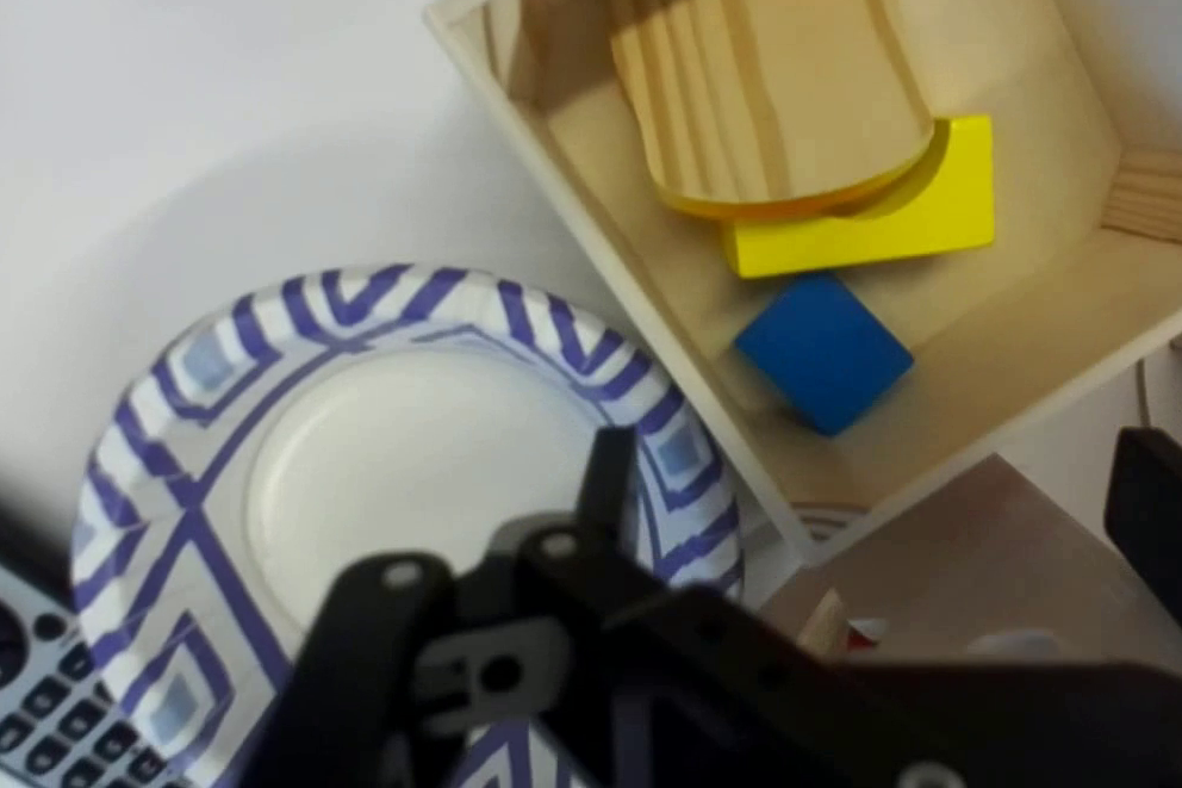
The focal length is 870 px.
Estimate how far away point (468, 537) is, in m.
0.227
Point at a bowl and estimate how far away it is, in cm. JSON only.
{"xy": [415, 454], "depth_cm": 22.1}
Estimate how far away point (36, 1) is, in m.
0.188
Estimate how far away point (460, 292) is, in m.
0.188
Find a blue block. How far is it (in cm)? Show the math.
Pixel: (825, 348)
Edge pixels: (772, 299), (872, 404)
Size in the image = √((872 - 772)² + (404 - 299)²) = 145 px
Actual size ≈ 3.5 cm
Distance = focal length × actual size / size in the image = 870 × 3.5 / 145 = 21.0 cm
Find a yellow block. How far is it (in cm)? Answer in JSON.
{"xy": [891, 216], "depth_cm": 19.7}
